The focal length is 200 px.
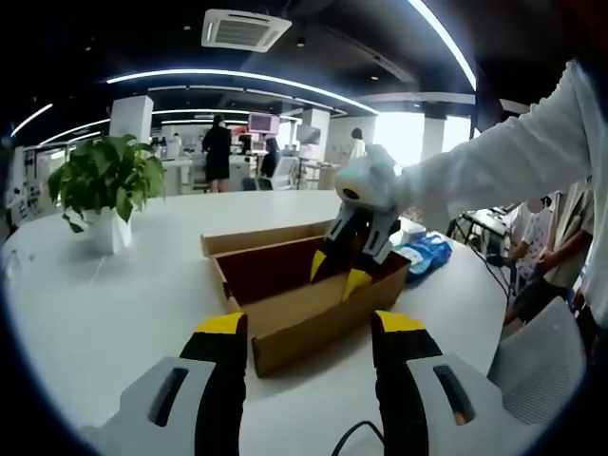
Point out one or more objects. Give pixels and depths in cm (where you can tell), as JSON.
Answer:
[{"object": "brown cardboard shoe box", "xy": [285, 328], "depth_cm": 16.9}, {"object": "potted plant", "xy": [104, 180]}]

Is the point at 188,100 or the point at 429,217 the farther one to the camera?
the point at 188,100

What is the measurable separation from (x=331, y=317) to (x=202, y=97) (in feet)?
21.105

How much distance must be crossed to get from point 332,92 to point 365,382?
5.187 metres

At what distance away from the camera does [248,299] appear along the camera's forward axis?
307 mm

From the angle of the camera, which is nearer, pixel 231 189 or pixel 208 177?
pixel 208 177

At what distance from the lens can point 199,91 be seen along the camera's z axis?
151.25 inches

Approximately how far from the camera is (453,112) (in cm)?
320.3

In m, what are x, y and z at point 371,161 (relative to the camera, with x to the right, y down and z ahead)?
(0.074, -0.078, 0.228)

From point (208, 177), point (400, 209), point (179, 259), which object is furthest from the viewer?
point (208, 177)

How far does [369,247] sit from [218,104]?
6.719 m

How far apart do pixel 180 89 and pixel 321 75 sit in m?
3.580

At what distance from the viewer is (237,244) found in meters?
0.429

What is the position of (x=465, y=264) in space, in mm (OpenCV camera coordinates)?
(514, 127, 511)

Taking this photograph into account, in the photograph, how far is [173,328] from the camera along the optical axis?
0.702 feet

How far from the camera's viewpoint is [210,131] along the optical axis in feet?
7.339

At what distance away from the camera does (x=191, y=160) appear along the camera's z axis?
98.22 inches

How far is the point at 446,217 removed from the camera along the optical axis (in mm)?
249
